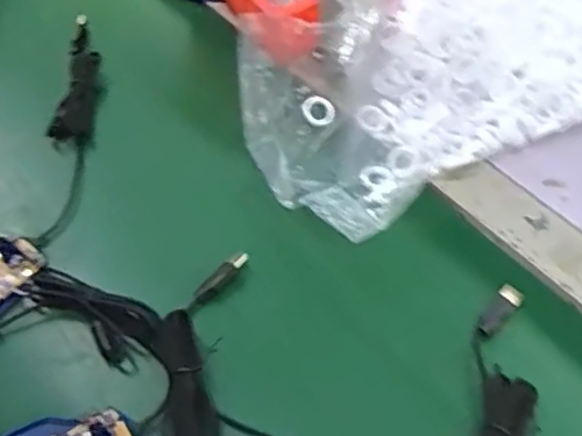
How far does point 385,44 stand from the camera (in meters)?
0.60

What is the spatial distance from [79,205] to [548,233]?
36.5cm

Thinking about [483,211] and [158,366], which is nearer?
[158,366]

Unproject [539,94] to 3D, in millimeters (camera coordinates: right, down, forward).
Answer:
(198, -99, 554)

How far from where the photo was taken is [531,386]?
434mm

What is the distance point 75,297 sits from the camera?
1.546 ft

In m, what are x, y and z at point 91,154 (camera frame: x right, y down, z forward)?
(-0.172, -0.055, 0.573)

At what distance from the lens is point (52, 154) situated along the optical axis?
1.884ft

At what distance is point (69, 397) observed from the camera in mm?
439

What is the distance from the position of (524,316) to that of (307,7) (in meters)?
0.30

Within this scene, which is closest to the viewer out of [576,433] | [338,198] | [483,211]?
[576,433]

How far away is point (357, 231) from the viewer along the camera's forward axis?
1.535ft

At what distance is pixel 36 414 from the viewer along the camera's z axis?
433mm

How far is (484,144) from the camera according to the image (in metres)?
0.55

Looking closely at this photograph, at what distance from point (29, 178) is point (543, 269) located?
411 mm

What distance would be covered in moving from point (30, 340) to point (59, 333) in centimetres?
2.1

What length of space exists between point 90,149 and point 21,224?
9.0 cm

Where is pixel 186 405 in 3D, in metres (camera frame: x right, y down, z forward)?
(-0.066, 0.119, 0.427)

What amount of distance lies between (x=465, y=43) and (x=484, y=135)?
93 millimetres

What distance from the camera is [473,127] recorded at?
0.55 m

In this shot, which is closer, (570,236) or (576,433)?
(576,433)

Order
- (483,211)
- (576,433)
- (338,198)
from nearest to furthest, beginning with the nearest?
(576,433) < (338,198) < (483,211)
